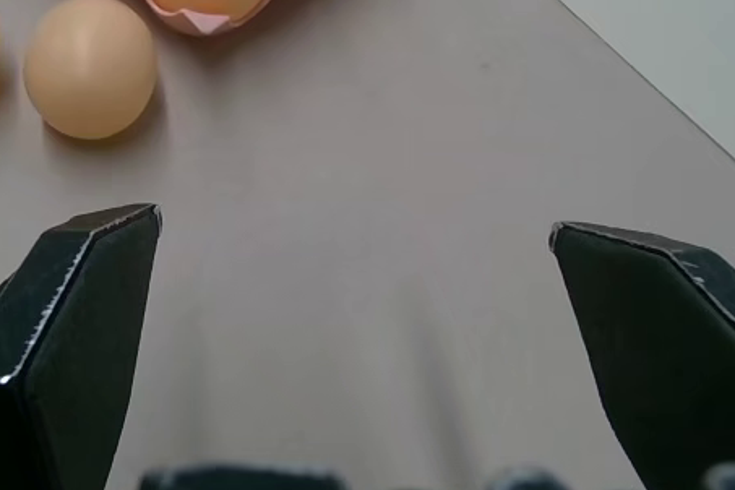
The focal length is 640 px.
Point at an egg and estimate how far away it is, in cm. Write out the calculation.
Position in the image: (90, 64)
Edges: (25, 67), (156, 67)
Size in pixels = 156 - 25 = 131 px
Real size: about 3.9 cm
Distance from the camera = focal length * real size / size in pixels = 640 * 3.9 / 131 = 19.1 cm
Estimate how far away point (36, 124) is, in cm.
20.6
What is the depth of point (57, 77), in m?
0.185
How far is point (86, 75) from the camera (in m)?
0.186
